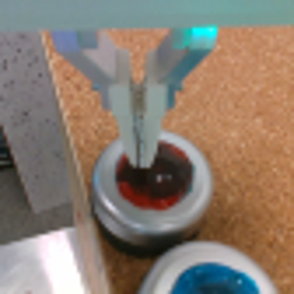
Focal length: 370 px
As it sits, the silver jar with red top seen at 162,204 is 0.047m tall.
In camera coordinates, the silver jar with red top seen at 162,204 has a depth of 0.185m.
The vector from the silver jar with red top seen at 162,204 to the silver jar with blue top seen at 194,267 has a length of 0.035m.
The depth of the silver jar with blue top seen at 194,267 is 0.164m.
